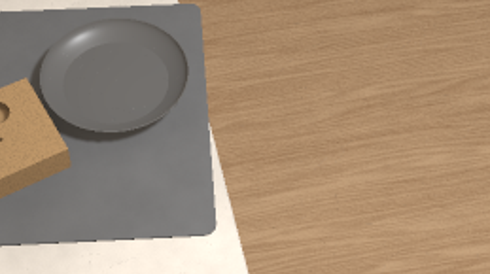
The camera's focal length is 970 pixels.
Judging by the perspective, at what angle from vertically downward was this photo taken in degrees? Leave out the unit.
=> 36
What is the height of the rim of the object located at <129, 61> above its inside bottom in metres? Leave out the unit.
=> 0.014
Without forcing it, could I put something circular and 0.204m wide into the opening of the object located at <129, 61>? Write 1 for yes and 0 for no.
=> 0
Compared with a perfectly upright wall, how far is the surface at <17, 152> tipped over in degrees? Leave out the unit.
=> 90
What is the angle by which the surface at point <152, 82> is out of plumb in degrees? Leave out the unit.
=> 90
